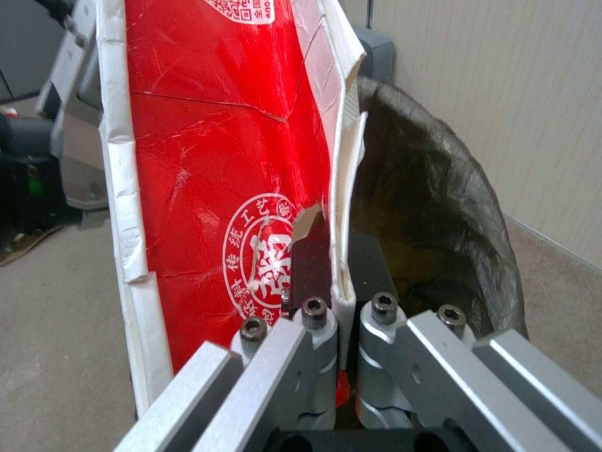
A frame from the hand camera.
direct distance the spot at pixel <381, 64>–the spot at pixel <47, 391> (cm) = 105.6
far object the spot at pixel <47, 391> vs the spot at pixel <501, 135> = spot at pixel <501, 135>
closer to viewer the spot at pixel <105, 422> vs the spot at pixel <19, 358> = spot at pixel <105, 422>
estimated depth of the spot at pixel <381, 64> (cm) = 98.0
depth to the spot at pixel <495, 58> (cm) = 77.1
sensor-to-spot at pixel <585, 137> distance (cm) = 68.5
